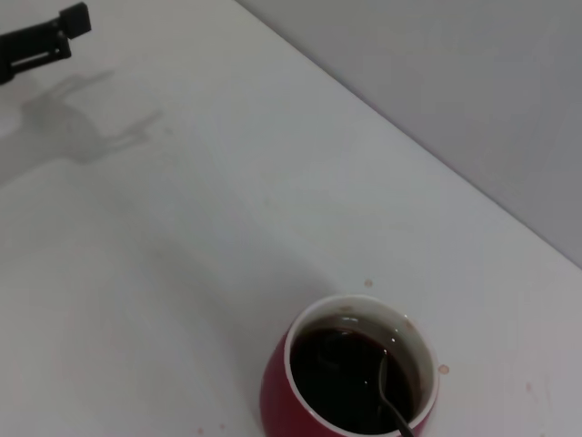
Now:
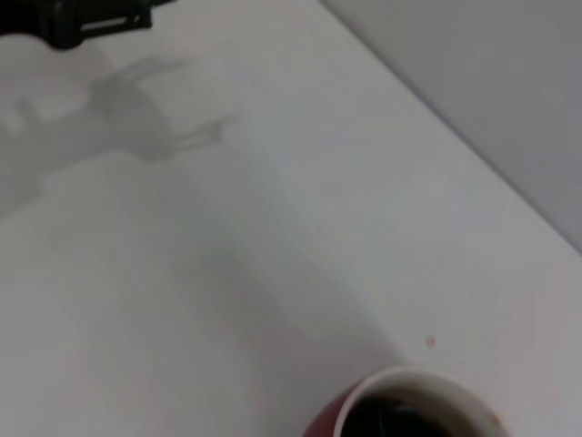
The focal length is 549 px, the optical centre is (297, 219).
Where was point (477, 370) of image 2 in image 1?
[406, 298]
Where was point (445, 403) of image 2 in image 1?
[372, 320]
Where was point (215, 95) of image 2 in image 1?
[142, 100]
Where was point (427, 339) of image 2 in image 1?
[362, 280]
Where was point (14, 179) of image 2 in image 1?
out of view
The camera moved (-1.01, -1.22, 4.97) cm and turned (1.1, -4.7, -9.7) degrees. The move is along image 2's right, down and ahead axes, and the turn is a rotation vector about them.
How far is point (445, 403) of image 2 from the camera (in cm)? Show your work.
Match in image 1: (372, 320)
Lens distortion: small
Corrected for the turn = (372, 320) rotated by (-1.1, 4.7, 9.7) degrees = (399, 348)
Shift in y = 348 - 403 = -55 px
Pixels from centre = 348 - 219 = 129 px
Depth = (focal length * move down - pixels from centre * move ahead) / shift = (549 * (-1.22) - 129 * 4.97) / (-55) = (-669.78 - 641.13) / (-55) = -1310.91 / (-55) = 23.8 cm
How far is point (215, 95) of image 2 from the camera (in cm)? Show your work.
Match in image 1: (142, 100)
Lens distortion: small
Corrected for the turn = (142, 100) rotated by (-1.1, 4.7, 9.7) degrees = (211, 93)
Shift in x = 211 - 215 = -4 px, too small to triangulate
Estimated depth ≈ 43.1 cm
